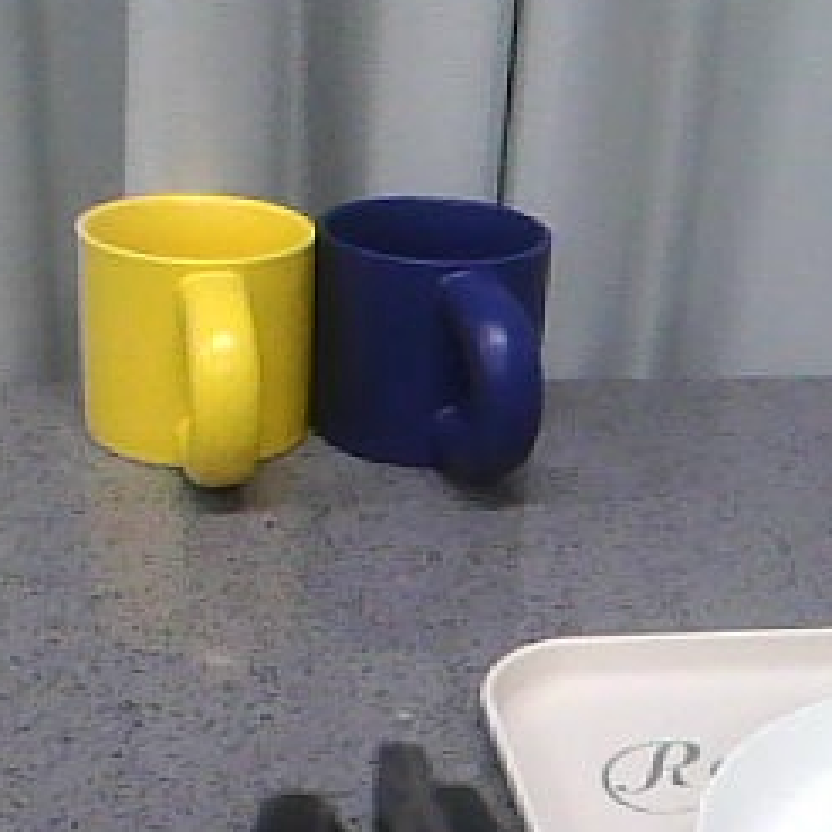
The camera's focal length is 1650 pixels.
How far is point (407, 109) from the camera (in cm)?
65.6
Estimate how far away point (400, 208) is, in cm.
66.3
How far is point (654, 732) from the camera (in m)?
0.47
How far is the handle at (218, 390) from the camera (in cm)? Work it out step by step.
Real size ≈ 7.4 cm
Opposite edges: (218, 272), (218, 485)
Size in the image = 485 − 272 = 213 px
Depth = focal length × real size ÷ size in the image = 1650 × 7.4 ÷ 213 = 57.3 cm
